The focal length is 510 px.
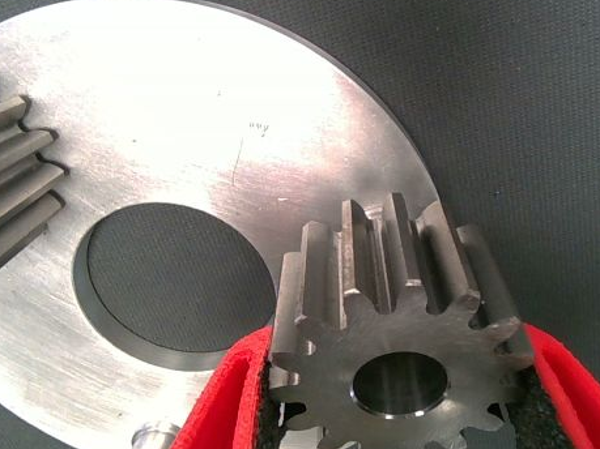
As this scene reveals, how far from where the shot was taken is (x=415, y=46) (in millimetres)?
102

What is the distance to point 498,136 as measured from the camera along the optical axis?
0.109 metres

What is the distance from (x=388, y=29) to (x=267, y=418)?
0.077 m

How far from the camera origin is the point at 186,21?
3.94 inches

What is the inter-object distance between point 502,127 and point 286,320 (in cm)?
6.6

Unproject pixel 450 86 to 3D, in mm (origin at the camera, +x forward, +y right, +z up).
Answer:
(105, 32, 30)

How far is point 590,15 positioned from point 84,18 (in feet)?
0.331

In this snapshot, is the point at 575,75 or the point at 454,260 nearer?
the point at 454,260

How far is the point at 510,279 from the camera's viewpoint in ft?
0.409

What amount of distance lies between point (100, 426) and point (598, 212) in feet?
0.493

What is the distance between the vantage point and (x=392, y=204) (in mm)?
89

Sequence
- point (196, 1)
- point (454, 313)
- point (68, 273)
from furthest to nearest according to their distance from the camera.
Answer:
point (68, 273) → point (196, 1) → point (454, 313)

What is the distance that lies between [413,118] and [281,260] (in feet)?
0.148

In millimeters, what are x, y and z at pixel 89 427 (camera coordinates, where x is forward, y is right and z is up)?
(155, -62, -60)

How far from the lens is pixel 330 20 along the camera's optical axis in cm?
10.2

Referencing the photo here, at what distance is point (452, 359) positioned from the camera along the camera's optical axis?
0.249 feet

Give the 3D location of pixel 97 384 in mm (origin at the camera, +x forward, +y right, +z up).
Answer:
(147, -57, -45)

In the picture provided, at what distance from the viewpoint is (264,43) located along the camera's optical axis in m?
0.100

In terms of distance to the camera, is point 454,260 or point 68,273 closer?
point 454,260

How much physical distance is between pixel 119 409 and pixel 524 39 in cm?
14.4

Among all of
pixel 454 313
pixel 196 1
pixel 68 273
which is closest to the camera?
pixel 454 313

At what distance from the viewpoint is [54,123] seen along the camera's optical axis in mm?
112

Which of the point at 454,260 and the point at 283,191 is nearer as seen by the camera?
the point at 454,260
